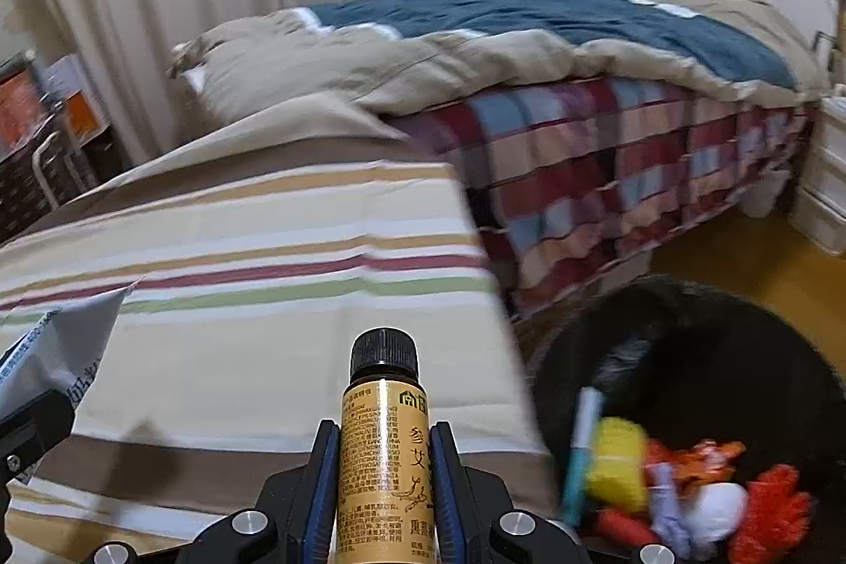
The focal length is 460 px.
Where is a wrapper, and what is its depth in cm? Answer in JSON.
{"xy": [65, 350], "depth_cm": 13.6}
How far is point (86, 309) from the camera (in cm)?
14.0
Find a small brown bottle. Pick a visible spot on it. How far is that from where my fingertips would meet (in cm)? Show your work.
Where the fingertips would meet: pixel (390, 450), depth ≈ 12.9 cm
Small brown bottle: pixel (383, 477), depth ≈ 9.9 cm
Ahead = object depth - fingertip depth = 9.9 - 12.9 = -3.0 cm
Right of the fingertips ≈ -0.2 cm
Down from the fingertips ≈ -0.2 cm
Straight-line distance = √(ahead² + right² + down²) = √((-3.0)² + (-0.2)² + (-0.2)²) = 3.0 cm
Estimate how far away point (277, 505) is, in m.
0.084
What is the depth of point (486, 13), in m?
0.592
